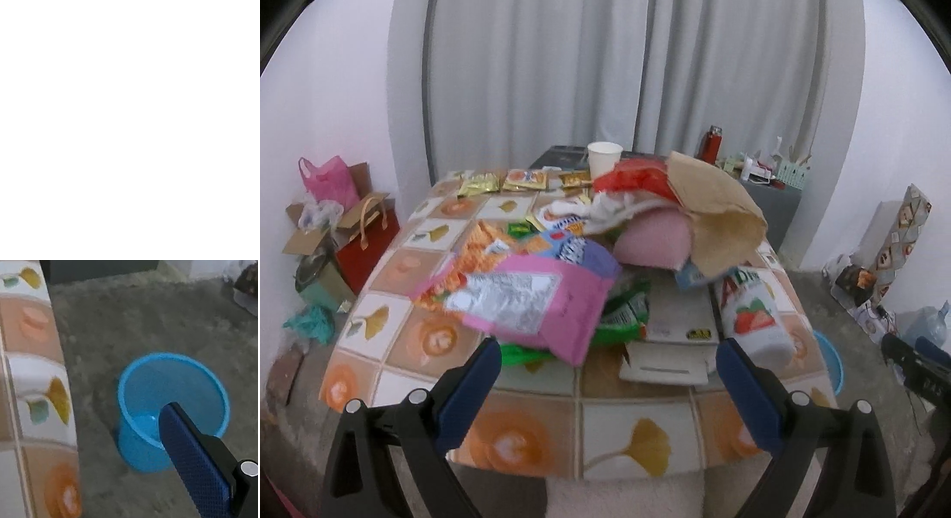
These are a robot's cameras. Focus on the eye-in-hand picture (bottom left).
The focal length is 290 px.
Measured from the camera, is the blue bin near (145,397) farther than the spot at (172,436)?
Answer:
Yep.
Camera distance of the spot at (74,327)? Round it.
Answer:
About 98cm.
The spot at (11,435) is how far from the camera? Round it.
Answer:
About 21cm.
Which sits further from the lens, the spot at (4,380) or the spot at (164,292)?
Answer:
The spot at (164,292).
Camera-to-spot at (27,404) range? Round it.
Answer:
About 23cm.
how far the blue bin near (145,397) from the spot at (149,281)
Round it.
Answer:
About 72cm.
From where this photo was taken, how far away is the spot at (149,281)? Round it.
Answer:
About 126cm.
